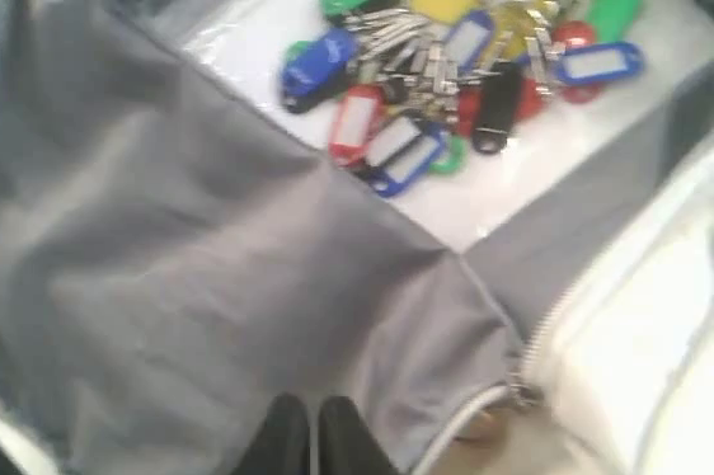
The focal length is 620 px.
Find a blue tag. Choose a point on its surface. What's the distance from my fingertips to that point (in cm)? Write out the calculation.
Where the fingertips would meet: at (314, 454), depth ≈ 12.0 cm
Blue tag: at (325, 57), depth ≈ 34.8 cm
Ahead = object depth - fingertip depth = 34.8 - 12.0 = 22.8 cm
Right of the fingertips ≈ 0.9 cm
Down from the fingertips ≈ -15.6 cm
Total distance = sqrt(ahead^2 + right^2 + down^2) = sqrt(22.8^2 + 0.9^2 + (-15.6)^2) = 27.6 cm
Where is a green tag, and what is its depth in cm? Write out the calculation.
Position in the image: (610, 24)
Edge pixels: (586, 21), (633, 21)
Apparent span = 633 - 586 = 47 px
True span ≈ 2.4 cm
Depth = focal length * true span / apparent span = 620 * 2.4 / 47 = 31.7 cm
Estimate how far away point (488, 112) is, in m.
0.333
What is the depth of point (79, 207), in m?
0.323
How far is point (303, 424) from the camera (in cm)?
10.2
